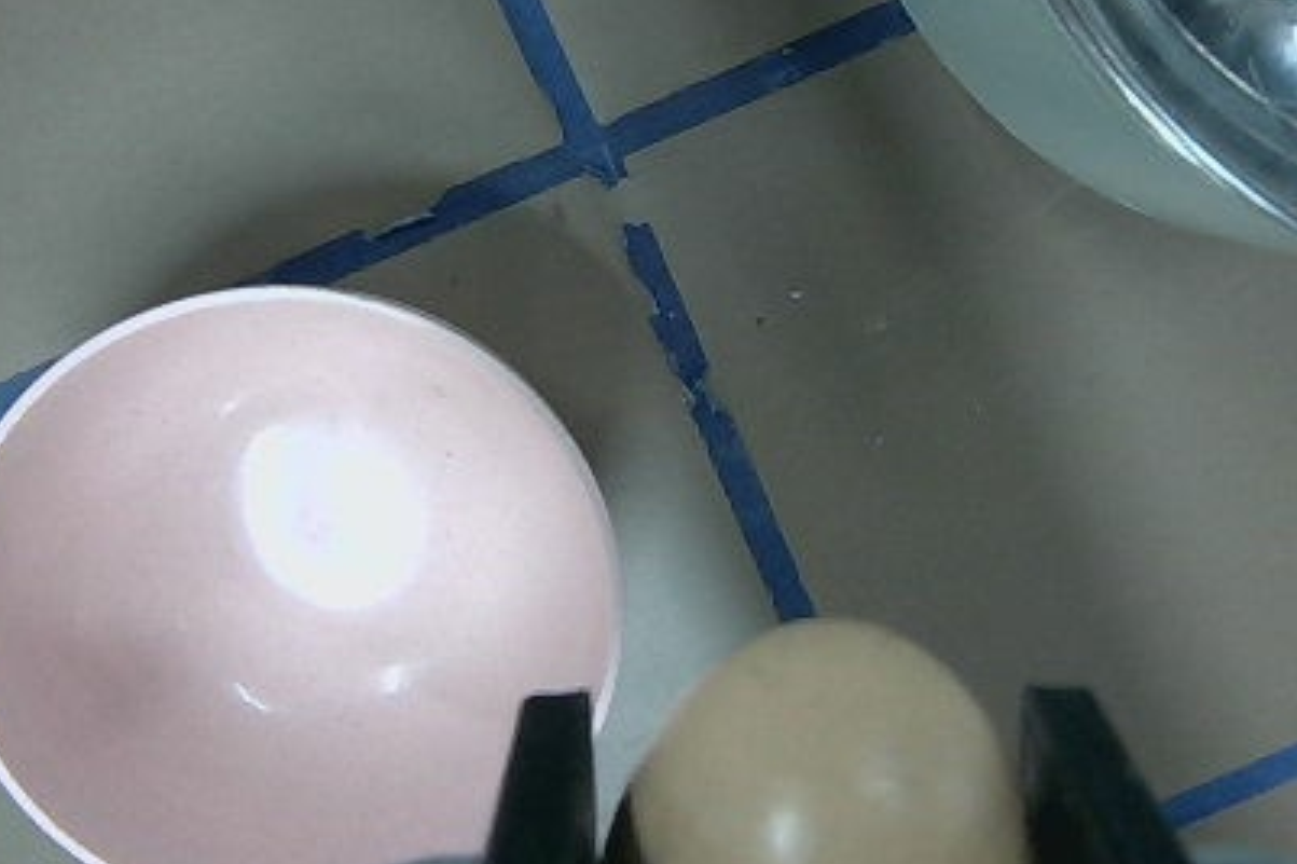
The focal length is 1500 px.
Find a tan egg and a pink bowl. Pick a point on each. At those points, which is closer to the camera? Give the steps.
Tan egg: pixel (819, 833), depth ≈ 13.5 cm
Pink bowl: pixel (279, 548), depth ≈ 39.0 cm
Depths: 13.5 < 39.0
Closer: tan egg
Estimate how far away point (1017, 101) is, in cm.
32.5
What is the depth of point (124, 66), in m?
0.378
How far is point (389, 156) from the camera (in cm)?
38.5
